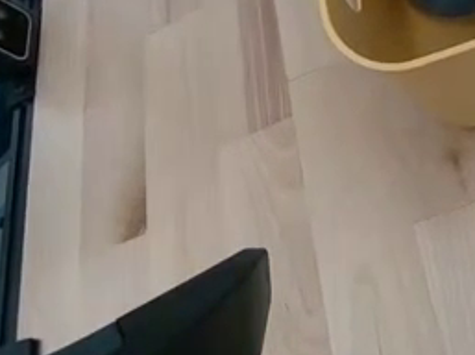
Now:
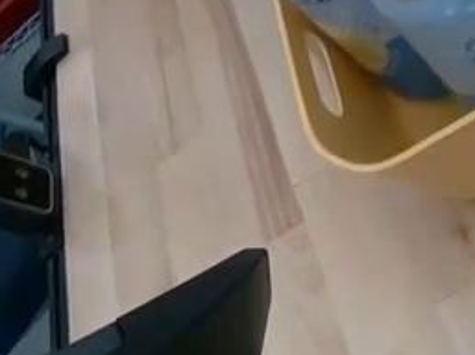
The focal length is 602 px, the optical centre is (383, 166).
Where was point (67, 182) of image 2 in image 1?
[46, 33]
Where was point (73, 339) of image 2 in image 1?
[30, 193]
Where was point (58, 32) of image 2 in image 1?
out of view
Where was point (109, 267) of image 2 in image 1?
[79, 128]
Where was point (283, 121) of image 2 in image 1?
[288, 11]
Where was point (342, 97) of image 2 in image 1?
out of view
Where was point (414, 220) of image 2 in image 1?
[407, 138]
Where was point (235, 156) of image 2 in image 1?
[231, 38]
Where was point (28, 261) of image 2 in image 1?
out of view
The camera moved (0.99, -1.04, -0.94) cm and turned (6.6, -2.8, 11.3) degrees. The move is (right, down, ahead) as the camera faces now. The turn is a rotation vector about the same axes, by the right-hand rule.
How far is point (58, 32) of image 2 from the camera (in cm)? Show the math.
Same point in image 1: out of view, so can't triangulate
Depth ~ 54.4 cm
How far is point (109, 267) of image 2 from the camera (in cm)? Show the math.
Same point in image 1: (79, 128)
Lens distortion: small
Corrected for the turn = (79, 128) rotated by (-6.6, 2.8, -11.3) degrees = (119, 253)
Shift in y = 253 - 267 = -14 px
Pixels from centre = 253 - 166 = 87 px
Depth = (focal length * move down - pixels from centre * move ahead) / shift = (602 * (-1.04) - 87 * (-0.94)) / (-14) = (-626.08 - (-81.78)) / (-14) = -544.3 / (-14) = 38.9 cm
